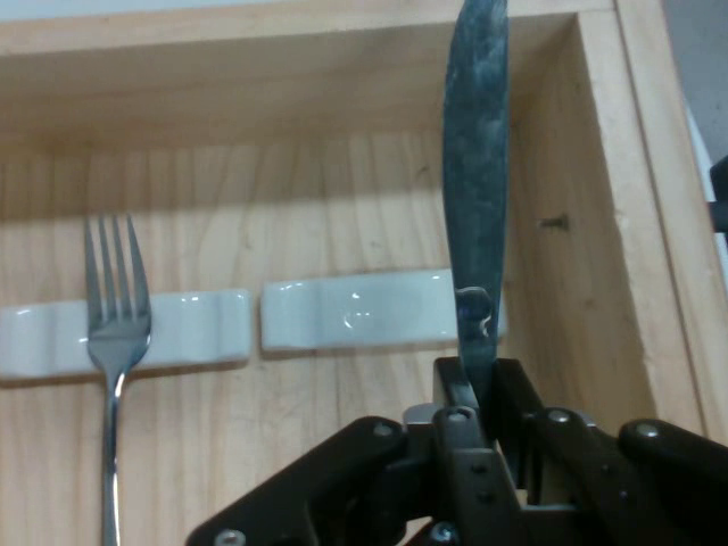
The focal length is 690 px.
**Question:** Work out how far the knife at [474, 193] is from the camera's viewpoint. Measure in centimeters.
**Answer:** Maybe 17 cm.

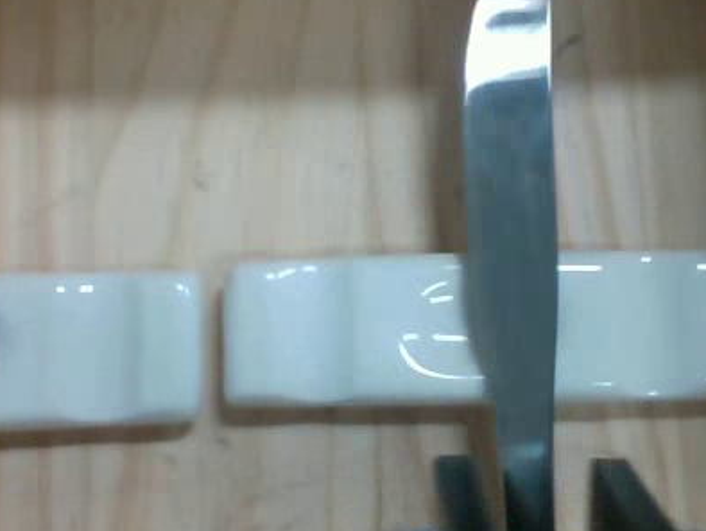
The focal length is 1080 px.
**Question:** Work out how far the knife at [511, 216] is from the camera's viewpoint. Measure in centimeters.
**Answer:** Maybe 24 cm.

